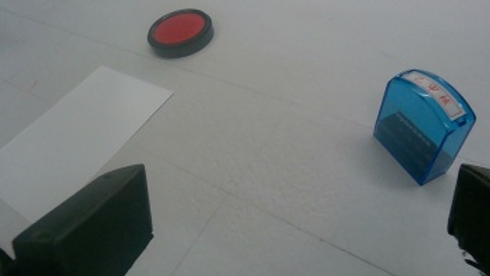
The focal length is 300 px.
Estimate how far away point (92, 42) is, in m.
0.347
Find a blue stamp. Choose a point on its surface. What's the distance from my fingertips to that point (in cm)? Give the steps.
Where the fingertips would meet: pixel (294, 173), depth ≈ 11.2 cm
Blue stamp: pixel (426, 123), depth ≈ 16.2 cm
Forward = object depth - fingertip depth = 16.2 - 11.2 = 5.0 cm
Right of the fingertips ≈ 7.5 cm
Down from the fingertips ≈ -2.4 cm
Distance = √(forward² + right² + down²) = √(5.0² + 7.5² + (-2.4)²) = 9.3 cm
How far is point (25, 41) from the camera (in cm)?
36.8
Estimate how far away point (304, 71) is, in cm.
26.7
